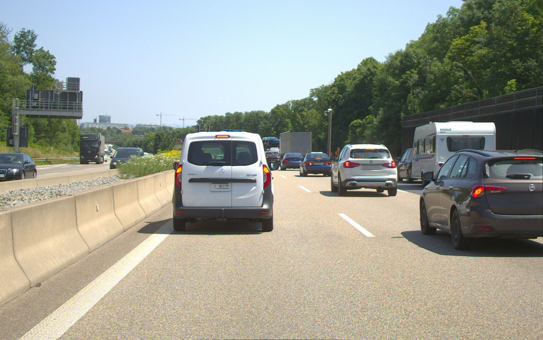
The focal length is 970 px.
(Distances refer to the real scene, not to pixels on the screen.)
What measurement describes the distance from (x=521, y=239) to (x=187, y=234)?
553cm

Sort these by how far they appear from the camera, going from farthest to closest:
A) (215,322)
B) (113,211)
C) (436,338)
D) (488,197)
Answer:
(113,211) → (488,197) → (215,322) → (436,338)

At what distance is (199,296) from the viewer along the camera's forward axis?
31.6 feet

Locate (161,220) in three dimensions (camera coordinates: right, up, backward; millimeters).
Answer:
(-2121, -1047, -18900)

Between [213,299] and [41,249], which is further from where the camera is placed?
[41,249]

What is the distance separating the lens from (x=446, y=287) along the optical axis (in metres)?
10.3

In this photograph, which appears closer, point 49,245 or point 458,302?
point 458,302

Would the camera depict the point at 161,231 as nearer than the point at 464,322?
No

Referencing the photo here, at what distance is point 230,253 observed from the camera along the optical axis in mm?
13459

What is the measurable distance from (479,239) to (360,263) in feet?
7.41

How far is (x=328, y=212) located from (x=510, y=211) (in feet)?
30.1

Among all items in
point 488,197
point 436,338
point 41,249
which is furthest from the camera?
point 488,197

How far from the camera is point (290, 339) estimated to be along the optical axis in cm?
759

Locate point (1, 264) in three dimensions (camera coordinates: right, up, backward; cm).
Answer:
(-259, -93, -934)

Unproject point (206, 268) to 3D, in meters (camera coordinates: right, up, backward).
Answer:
(-0.76, -1.23, -11.78)

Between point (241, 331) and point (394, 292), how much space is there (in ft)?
8.66

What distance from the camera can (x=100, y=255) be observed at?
515 inches

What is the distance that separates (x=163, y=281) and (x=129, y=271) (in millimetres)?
1041

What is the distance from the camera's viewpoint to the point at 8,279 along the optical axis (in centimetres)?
931

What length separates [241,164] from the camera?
16233 mm

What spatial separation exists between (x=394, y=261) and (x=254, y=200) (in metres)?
4.19

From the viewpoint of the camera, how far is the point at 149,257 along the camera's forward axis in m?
12.8

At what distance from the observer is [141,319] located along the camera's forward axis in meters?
8.35
